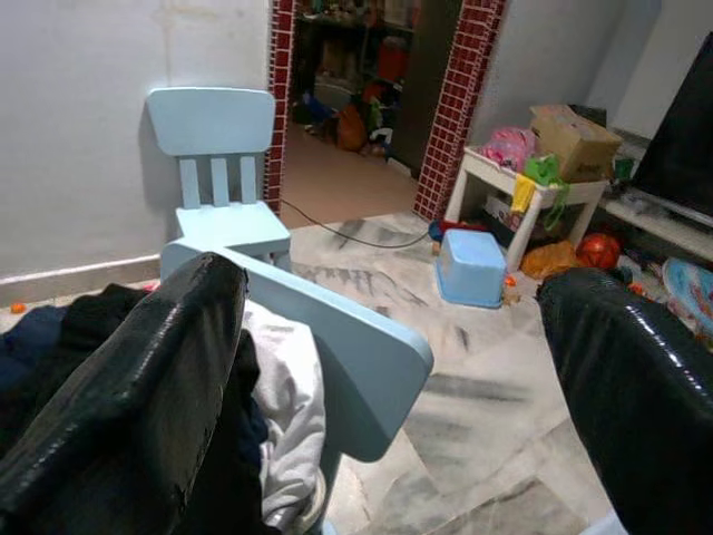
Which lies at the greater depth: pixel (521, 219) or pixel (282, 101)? pixel (521, 219)
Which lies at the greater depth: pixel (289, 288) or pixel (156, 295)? pixel (289, 288)
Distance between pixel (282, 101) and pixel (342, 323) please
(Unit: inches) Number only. 45.3
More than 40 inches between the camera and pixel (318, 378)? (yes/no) No.
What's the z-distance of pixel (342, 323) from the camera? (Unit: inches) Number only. 19.5
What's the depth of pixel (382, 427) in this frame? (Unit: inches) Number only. 20.1
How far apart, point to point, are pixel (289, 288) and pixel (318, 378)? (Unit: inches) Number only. 4.5
